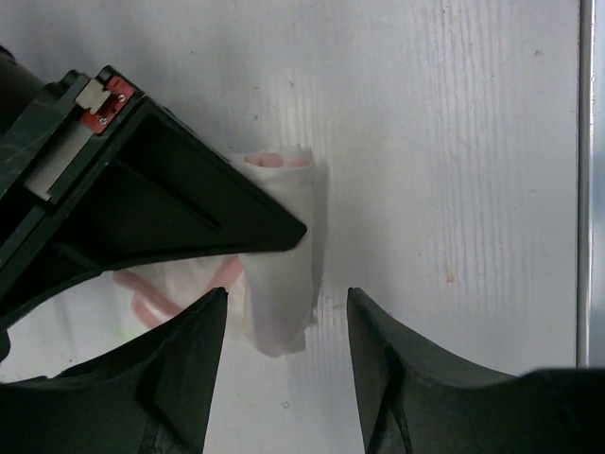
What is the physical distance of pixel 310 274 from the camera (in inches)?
7.38

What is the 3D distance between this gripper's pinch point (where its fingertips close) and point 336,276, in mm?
47

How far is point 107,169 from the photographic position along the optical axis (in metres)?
0.13

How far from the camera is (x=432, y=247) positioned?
17.7cm

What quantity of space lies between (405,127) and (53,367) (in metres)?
0.26

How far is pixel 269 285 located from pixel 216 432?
113 mm

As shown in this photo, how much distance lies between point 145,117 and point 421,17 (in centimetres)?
12.4

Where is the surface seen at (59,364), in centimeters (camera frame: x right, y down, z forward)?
(-16.2, 8.7, 23.7)

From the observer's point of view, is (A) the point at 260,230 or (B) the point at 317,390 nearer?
(A) the point at 260,230

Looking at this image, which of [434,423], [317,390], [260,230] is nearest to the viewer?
[434,423]

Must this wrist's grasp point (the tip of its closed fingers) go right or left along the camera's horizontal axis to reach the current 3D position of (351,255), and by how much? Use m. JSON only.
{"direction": "right", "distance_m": 0.030}

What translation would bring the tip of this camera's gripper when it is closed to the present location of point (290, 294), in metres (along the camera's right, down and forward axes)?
(-0.001, 0.007, 0.034)

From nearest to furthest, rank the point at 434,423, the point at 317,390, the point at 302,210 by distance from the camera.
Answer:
the point at 434,423 < the point at 302,210 < the point at 317,390

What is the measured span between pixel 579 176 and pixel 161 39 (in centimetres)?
20.9

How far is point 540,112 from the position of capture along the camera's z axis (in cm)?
15.8

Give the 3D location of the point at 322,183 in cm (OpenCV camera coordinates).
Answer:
(0.7, -2.3, 18.2)

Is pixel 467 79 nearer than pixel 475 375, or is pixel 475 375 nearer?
pixel 475 375

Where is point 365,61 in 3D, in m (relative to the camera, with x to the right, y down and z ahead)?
(0.026, -0.078, 0.169)

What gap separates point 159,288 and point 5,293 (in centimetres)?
8.8

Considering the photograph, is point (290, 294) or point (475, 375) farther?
point (290, 294)

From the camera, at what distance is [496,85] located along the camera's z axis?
0.16 m

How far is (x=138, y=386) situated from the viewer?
6.6cm

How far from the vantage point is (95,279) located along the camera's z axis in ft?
0.72

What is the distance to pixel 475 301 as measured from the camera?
17.7 cm

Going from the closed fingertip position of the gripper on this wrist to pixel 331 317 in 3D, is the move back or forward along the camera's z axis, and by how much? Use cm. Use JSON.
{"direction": "forward", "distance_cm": 4.5}

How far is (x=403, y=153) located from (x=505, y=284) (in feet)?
0.26

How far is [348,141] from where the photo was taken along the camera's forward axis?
17.7cm
